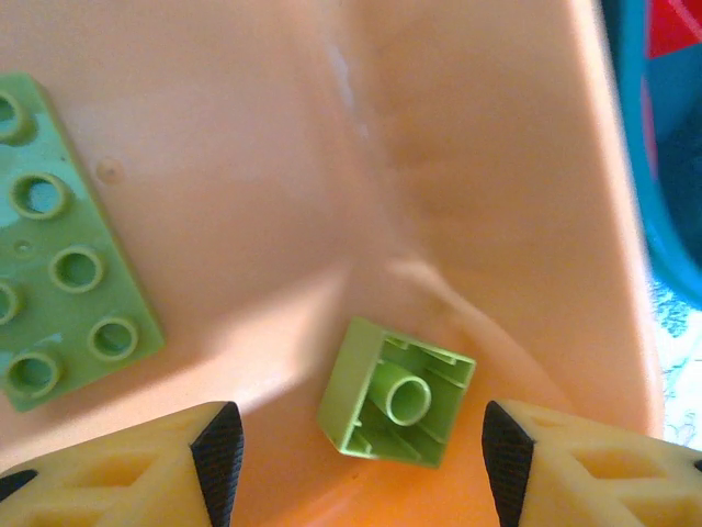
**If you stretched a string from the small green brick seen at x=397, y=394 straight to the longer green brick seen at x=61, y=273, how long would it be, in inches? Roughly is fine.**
They're about 3in apart.

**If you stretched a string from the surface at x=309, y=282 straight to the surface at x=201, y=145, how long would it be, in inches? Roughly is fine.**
They're about 2in apart.

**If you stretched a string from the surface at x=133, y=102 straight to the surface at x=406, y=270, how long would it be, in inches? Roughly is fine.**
They're about 3in apart.

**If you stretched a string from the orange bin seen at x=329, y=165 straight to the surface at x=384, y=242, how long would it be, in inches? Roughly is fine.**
They're about 1in apart.

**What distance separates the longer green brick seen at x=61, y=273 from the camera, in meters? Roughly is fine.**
Its depth is about 0.09m.

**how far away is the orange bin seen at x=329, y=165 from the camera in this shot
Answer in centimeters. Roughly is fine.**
Depth: 12cm.

